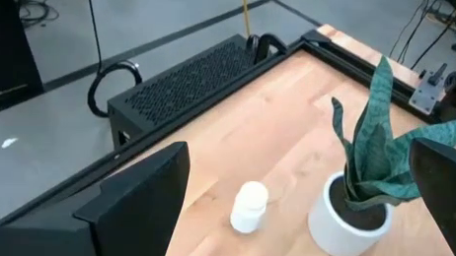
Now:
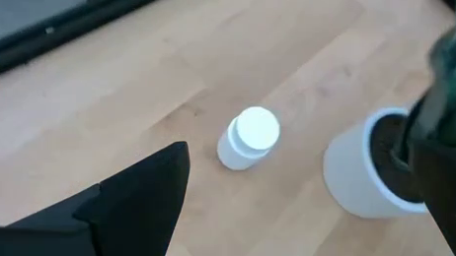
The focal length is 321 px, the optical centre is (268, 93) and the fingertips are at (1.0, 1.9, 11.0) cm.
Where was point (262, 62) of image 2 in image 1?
[253, 159]
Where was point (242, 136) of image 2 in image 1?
[243, 202]
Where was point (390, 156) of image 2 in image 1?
[346, 202]
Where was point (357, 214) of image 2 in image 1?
out of view
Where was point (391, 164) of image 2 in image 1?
[347, 208]
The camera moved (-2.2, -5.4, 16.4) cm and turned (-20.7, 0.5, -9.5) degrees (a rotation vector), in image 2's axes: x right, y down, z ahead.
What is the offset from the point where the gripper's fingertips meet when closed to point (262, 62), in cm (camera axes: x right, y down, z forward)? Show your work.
Same point in image 1: (253, 159)
Lens distortion: small
Without the rotation = (253, 159) rotated by (20.7, -0.5, 9.5) degrees = (249, 39)
Parallax in y = 39 - 62 = -23 px
Pixels from centre = 39 - 93 = -54 px
Depth = (focal length · move down - pixels from centre · move ahead) / parallax = (321 · (-5.4) - (-54) · 16.4) / (-23) = (-1733.4 - (-885.6)) / (-23) = -847.8 / (-23) = 36.9 cm
Right of the camera = (x - centre x) · depth / focal length = (262 - 268) · 36.9 / 321 = -0.7 cm
Down from the camera = (y - centre y) · depth / focal length = (62 - 93) · 36.9 / 321 = -3.6 cm
From the fingertips = (right, down, depth) - fingertips = (-0.7, -3.6, 36.9) - (1.0, 1.9, 11.0) = (-1.7, -5.5, 25.9) cm
If I closed now, would that point be between the fingertips? no
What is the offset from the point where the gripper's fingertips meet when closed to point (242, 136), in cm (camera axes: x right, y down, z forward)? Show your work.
Same point in image 1: (243, 202)
Lens distortion: small
Without the rotation = (243, 202) rotated by (20.7, -0.5, 9.5) degrees = (234, 77)
Parallax in y = 77 - 136 = -59 px
Pixels from centre = 77 - 93 = -16 px
Depth = (focal length · move down - pixels from centre · move ahead) / parallax = (321 · (-5.4) - (-16) · 16.4) / (-59) = (-1733.4 - (-262.4)) / (-59) = -1471 / (-59) = 24.9 cm
Right of the camera = (x - centre x) · depth / focal length = (242 - 268) · 24.9 / 321 = -2.0 cm
Down from the camera = (y - centre y) · depth / focal length = (136 - 93) · 24.9 / 321 = 3.3 cm
From the fingertips = (right, down, depth) - fingertips = (-2.0, 3.3, 24.9) - (1.0, 1.9, 11.0) = (-3.0, 1.4, 13.9) cm
If I closed now, would that point be between the fingertips? no
